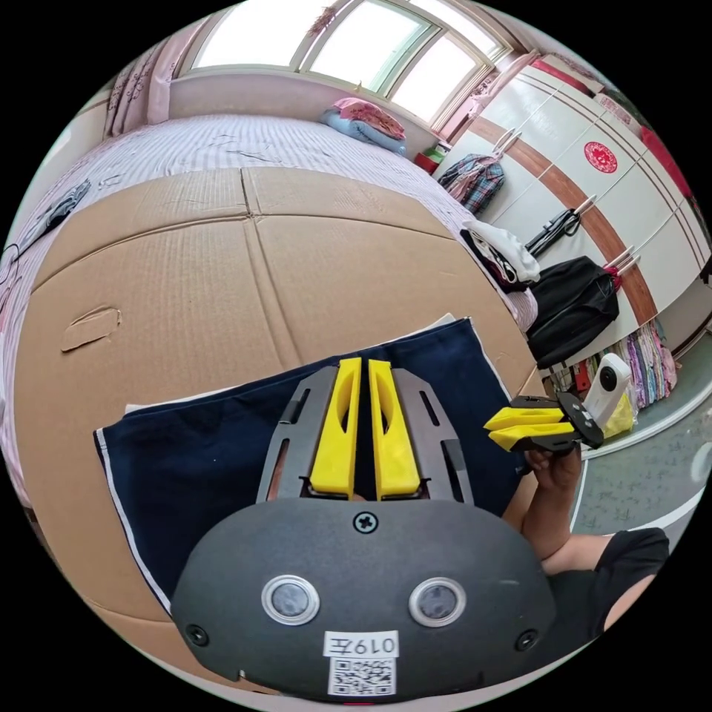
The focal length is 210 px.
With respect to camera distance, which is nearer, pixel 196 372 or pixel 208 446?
pixel 208 446

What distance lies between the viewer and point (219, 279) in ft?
1.009

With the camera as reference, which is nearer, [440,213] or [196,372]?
[196,372]

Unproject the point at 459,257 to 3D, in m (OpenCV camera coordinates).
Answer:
(0.441, -0.463, 0.812)

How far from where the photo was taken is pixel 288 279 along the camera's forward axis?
1.217 ft

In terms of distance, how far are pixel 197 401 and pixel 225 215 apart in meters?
0.453

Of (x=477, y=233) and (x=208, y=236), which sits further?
(x=477, y=233)

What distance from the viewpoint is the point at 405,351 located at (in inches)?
14.34

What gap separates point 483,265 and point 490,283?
26.3cm

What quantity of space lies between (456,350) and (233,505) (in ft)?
1.621

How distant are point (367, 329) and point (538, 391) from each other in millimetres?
803

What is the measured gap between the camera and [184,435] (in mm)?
177

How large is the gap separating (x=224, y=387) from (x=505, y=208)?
11.423ft

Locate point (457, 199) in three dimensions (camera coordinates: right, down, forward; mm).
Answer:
(1331, -2228, 2202)

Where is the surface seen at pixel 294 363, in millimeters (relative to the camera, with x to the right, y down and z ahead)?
(-103, 3, 312)

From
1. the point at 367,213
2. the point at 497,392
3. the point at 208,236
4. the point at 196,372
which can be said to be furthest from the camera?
the point at 367,213

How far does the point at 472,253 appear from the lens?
3.279ft

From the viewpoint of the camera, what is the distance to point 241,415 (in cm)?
22.2

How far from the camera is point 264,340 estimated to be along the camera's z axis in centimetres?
30.6

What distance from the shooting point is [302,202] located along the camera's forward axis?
19.75 inches

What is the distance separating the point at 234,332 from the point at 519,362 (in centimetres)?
89.9

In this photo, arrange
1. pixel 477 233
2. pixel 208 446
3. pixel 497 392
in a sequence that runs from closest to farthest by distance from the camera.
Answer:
1. pixel 208 446
2. pixel 497 392
3. pixel 477 233

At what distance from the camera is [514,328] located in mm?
778
